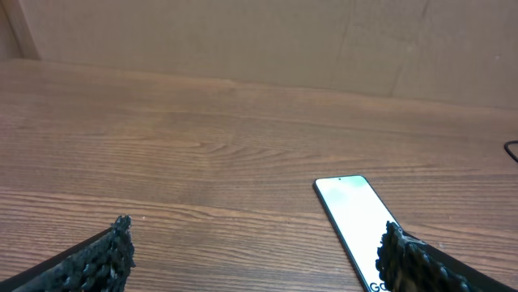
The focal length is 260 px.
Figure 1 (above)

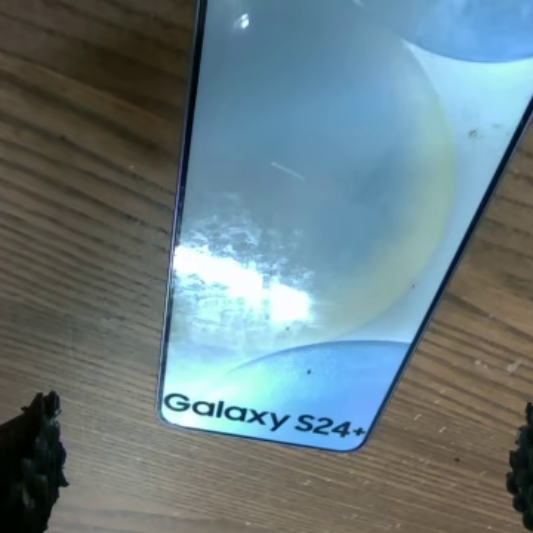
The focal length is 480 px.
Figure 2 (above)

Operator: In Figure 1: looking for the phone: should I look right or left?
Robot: right
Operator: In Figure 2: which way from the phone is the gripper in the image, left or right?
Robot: left
